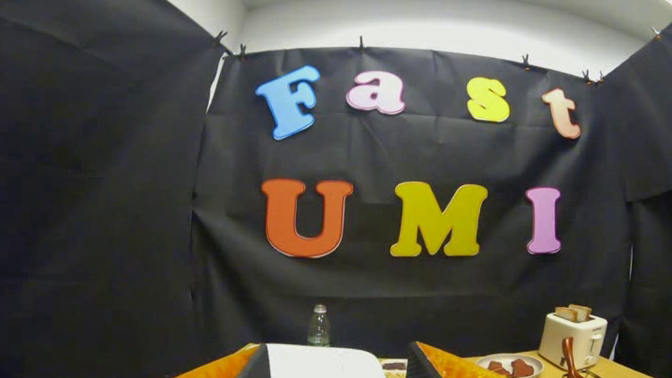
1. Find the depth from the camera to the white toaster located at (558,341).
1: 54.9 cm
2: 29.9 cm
1
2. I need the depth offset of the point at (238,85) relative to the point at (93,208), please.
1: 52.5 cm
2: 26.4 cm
1
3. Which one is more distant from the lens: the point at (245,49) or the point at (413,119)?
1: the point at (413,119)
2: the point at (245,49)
2
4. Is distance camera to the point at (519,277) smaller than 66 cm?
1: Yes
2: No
2
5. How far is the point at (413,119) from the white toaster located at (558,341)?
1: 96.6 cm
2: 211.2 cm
1
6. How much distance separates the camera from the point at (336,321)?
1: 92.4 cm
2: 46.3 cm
1
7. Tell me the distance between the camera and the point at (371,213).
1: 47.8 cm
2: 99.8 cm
2
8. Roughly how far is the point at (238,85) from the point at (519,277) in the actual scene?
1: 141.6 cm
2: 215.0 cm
1
